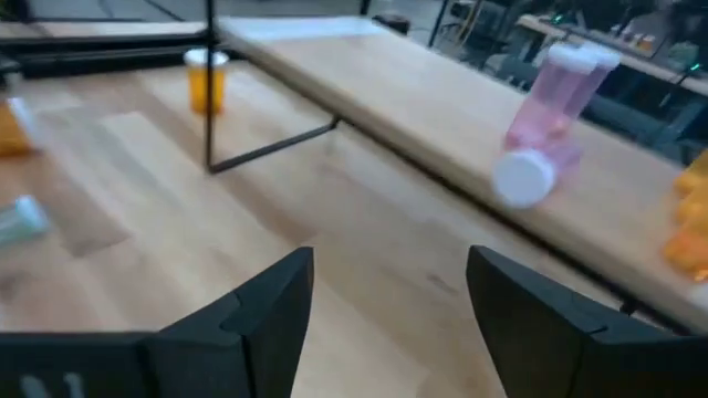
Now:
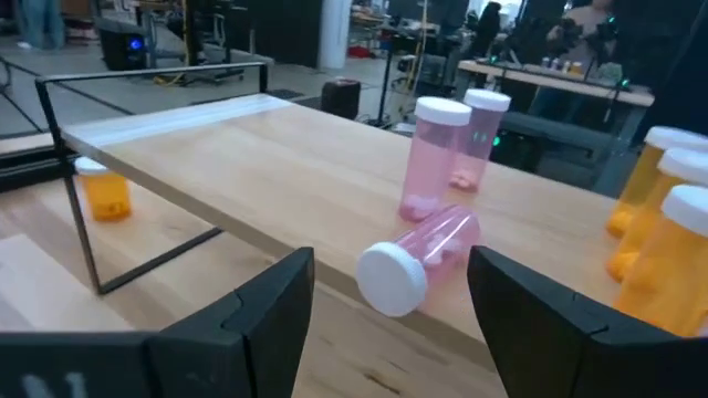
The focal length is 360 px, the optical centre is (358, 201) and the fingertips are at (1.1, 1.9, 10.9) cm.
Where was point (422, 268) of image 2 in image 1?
[552, 174]
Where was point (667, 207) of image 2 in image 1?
out of view
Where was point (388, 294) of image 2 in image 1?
[520, 189]
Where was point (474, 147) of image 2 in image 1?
[577, 98]
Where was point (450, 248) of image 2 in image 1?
[559, 171]
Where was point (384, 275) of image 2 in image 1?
[521, 175]
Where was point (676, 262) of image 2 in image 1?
out of view
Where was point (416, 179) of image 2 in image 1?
[532, 113]
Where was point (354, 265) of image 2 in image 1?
[492, 166]
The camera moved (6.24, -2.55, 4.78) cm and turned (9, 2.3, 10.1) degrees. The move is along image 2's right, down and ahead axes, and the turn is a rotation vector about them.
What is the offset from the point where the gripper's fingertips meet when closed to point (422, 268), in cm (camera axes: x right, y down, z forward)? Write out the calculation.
In image 1: (552, 174)
Lens distortion: small
Corrected for the turn = (552, 174) rotated by (-9, -2.3, -10.1) degrees = (530, 199)
Parallax in x = 530 − 422 = 108 px
Pixels from centre = 530 − 358 = 172 px
Depth = (focal length × move right − pixels from centre × move ahead) ÷ parallax = (360 × 6.24 − 172 × 4.78) ÷ 108 = (2246.4 − 822.16) ÷ 108 = 1424.24 ÷ 108 = 13.2 cm
Right of the camera = (x − centre x) × depth ÷ focal length = (422 − 358) × 13.2 ÷ 360 = 2.3 cm
Down from the camera = (y − centre y) × depth ÷ focal length = (268 − 201) × 13.2 ÷ 360 = 2.5 cm
Offset = (right, down, depth) − fingertips = (2.3, 2.5, 13.2) − (1.1, 1.9, 10.9) = (1.2, 0.6, 2.3) cm
Between the fingers? no
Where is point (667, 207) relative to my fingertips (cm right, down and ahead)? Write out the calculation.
In image 1: out of view, so can't triangulate
Estimated depth ≈ 11.6 cm
Right of the camera = (x − centre x) × depth ÷ focal length = (667 − 358) × 11.6 ÷ 360 = 10.0 cm
Down from the camera = (y − centre y) × depth ÷ focal length = (207 − 201) × 11.6 ÷ 360 = 0.2 cm
Offset = (right, down, depth) − fingertips = (10.0, 0.2, 11.6) − (1.1, 1.9, 10.9) = (8.9, -1.7, 0.7) cm
Between the fingers? no
